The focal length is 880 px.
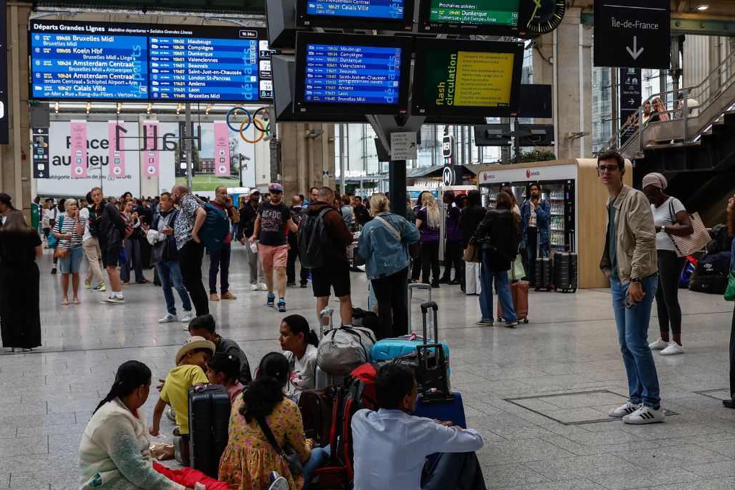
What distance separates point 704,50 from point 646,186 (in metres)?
24.9

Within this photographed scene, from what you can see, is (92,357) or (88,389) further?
(92,357)

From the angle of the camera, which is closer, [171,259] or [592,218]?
[171,259]

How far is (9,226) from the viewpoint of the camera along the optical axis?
910 cm

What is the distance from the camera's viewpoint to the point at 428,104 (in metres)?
7.75

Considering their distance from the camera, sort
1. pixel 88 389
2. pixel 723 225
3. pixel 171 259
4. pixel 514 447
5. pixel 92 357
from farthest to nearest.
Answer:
pixel 723 225, pixel 171 259, pixel 92 357, pixel 88 389, pixel 514 447

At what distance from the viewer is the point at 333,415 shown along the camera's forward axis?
4900 millimetres

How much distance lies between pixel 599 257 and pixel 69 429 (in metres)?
11.2

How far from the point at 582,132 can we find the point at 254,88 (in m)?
9.82

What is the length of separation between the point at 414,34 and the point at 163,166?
153 ft

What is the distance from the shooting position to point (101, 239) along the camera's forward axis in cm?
1456

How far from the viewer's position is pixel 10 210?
9.53 meters

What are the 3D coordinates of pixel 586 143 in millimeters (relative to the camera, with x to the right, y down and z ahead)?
(6212, -2897, 24900)

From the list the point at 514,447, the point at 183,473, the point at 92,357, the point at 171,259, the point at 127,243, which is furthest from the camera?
the point at 127,243

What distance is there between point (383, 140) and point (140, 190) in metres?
45.1

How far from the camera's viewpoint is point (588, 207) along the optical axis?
15.4 metres

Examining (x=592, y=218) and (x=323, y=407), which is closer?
(x=323, y=407)

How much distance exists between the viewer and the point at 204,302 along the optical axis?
1066cm

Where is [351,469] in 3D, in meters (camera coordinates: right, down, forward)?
(-0.09, 1.19, 4.68)

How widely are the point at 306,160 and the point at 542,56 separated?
8.78 meters

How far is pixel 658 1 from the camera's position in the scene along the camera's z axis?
445 inches

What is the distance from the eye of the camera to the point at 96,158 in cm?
4954

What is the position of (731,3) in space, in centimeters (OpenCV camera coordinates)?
(1104, -731, 2651)
